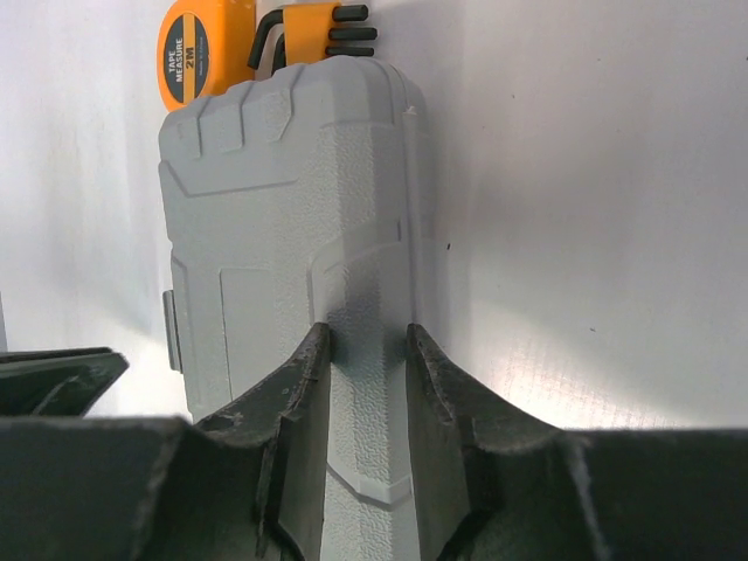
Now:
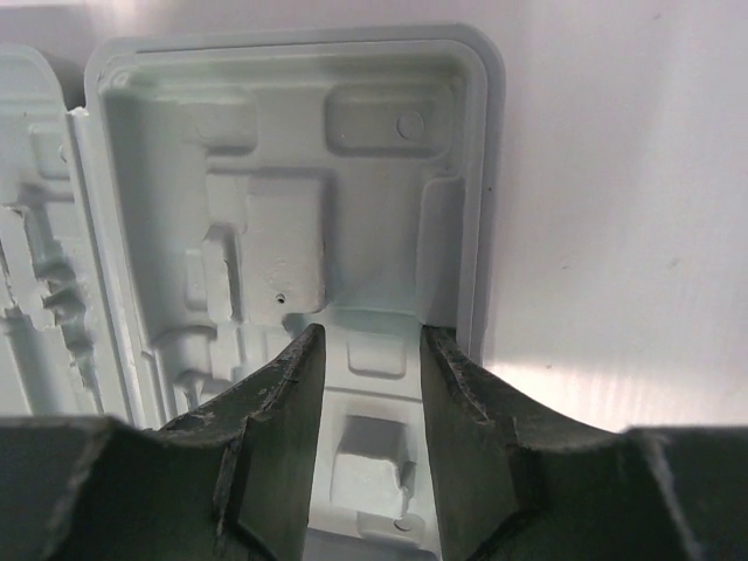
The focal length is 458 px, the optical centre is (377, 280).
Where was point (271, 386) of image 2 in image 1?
on the gripper
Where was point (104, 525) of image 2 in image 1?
on the gripper
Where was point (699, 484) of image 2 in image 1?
on the gripper
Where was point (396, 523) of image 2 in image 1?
out of view
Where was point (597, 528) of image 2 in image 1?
on the gripper
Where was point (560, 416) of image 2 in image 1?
on the gripper
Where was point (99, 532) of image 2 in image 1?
on the gripper
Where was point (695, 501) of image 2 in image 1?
on the gripper
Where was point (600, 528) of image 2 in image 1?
on the gripper
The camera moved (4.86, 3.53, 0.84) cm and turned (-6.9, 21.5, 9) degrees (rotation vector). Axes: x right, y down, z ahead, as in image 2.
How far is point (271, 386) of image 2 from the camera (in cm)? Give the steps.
In image 1: it moves with the camera, so can't triangulate
Depth by eye ≈ 9.3 cm
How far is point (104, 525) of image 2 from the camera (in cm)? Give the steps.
In image 1: it moves with the camera, so can't triangulate
Depth by eye ≈ 3.3 cm
